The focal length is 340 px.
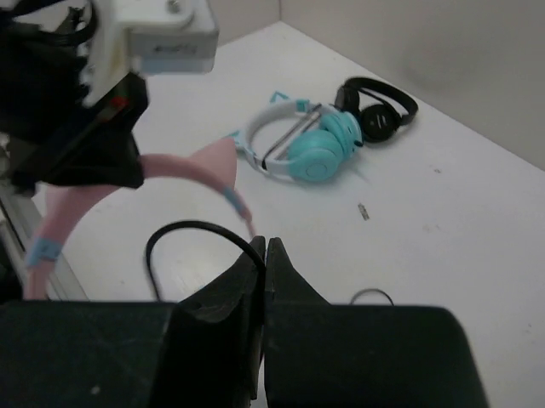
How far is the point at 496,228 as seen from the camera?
51.1 centimetres

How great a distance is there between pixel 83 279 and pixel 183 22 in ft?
1.374

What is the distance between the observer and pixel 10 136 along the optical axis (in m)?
0.189

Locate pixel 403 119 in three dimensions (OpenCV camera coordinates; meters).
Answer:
(0.225, -0.150, 0.607)

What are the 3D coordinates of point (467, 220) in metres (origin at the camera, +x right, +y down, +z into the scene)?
(0.292, 0.030, 0.519)

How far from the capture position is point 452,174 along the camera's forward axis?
572mm

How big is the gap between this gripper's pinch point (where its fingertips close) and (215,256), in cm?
34.3

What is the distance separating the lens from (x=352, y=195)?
1.781 feet

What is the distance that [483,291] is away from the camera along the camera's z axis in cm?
45.1

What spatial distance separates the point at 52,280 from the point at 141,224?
13.7 cm

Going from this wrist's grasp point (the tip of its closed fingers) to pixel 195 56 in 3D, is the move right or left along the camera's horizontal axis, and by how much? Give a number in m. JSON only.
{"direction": "left", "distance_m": 0.038}

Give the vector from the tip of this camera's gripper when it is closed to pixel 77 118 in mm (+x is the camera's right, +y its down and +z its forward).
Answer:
(-107, -66, 36)

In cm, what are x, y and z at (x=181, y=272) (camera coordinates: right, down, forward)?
(-13.6, 9.8, 46.1)

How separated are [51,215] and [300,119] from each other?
0.474 m

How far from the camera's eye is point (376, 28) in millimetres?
678

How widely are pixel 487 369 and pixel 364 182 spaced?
1.001 feet

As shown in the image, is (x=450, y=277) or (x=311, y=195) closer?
(x=450, y=277)

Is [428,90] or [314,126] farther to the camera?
[428,90]

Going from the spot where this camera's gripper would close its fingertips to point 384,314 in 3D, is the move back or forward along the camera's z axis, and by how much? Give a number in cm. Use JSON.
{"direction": "back", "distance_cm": 11.6}

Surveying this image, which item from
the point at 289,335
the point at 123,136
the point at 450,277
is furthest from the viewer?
the point at 450,277

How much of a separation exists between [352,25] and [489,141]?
1.221ft

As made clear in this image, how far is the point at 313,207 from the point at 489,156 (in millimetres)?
345

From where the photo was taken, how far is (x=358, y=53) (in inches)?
29.45

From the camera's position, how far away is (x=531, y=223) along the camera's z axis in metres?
0.516

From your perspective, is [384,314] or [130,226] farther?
[130,226]

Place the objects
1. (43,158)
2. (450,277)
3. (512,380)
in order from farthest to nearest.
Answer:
(450,277) → (512,380) → (43,158)

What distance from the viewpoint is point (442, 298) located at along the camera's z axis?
444 mm
